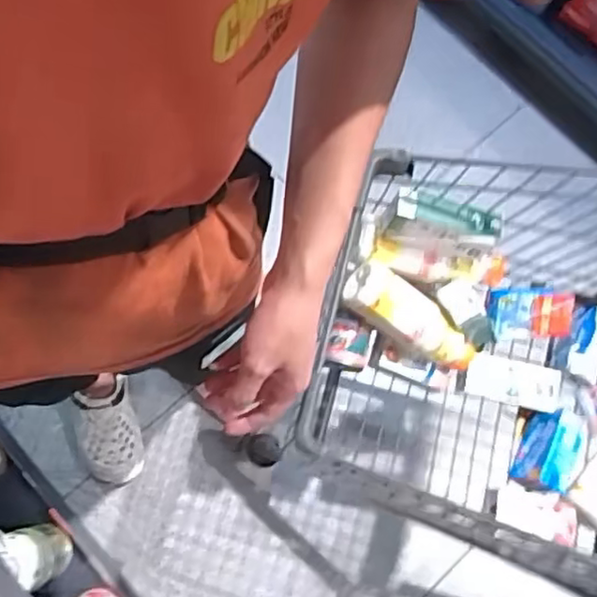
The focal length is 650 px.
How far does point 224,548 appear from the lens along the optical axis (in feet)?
4.17

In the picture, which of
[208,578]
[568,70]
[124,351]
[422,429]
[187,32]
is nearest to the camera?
[187,32]

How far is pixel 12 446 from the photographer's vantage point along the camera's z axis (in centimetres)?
114.1

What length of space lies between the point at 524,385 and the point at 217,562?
683 mm

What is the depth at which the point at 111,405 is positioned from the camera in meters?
1.21

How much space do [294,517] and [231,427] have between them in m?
0.82

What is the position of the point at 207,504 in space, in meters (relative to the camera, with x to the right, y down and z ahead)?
(-0.187, 0.416, 1.290)

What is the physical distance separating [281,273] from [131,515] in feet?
3.10

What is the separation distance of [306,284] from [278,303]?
0.95 inches

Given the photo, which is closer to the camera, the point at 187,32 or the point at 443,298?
the point at 187,32

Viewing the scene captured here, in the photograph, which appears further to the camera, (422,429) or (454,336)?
(422,429)

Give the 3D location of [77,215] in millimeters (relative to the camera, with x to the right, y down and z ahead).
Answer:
(-124, -46, 354)

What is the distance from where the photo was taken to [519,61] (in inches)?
68.05

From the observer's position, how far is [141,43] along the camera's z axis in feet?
0.89

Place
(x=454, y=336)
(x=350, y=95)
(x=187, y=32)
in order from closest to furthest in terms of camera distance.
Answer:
(x=187, y=32)
(x=350, y=95)
(x=454, y=336)

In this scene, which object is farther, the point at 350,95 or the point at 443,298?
the point at 443,298

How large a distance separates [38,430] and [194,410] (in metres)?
0.32

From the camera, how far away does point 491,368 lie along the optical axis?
974mm

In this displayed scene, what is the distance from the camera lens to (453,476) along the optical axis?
95.6cm

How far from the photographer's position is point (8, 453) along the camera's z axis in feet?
3.67

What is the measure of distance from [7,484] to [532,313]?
89.6 cm

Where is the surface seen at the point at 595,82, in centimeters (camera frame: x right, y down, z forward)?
(68.2, -50.4, 165.4)

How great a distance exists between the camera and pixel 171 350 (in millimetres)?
580
